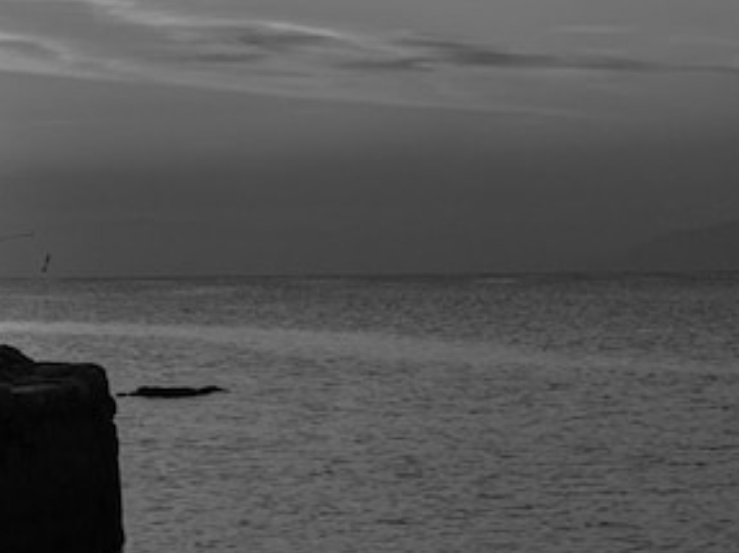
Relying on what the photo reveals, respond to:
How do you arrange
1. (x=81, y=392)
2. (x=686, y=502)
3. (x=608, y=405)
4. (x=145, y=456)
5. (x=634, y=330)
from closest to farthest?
(x=81, y=392)
(x=686, y=502)
(x=145, y=456)
(x=608, y=405)
(x=634, y=330)

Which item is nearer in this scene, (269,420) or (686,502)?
(686,502)

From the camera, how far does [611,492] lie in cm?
2049

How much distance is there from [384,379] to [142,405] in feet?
37.5

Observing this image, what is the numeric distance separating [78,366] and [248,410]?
62.7ft

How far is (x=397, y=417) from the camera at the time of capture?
31.8 m

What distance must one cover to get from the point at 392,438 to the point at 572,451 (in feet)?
9.12

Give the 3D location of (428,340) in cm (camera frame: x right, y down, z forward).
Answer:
(184, 200, 6889)

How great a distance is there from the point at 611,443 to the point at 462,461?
3483 millimetres

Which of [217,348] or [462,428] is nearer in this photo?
[462,428]

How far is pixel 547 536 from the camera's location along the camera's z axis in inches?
661

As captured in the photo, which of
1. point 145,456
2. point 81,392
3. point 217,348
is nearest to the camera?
point 81,392

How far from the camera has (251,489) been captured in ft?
66.3

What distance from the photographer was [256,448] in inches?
992

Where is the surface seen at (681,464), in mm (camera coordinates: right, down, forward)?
(3344, 2018, 23960)

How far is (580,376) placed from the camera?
1775 inches

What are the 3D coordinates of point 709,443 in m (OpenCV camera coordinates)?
(4.14, 2.04, 27.18)

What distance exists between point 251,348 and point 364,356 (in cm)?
797

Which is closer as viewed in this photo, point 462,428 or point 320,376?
point 462,428

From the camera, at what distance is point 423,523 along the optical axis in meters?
17.6

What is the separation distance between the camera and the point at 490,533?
16869 mm

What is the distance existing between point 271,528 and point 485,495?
378 cm

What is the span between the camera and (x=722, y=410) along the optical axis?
3424cm
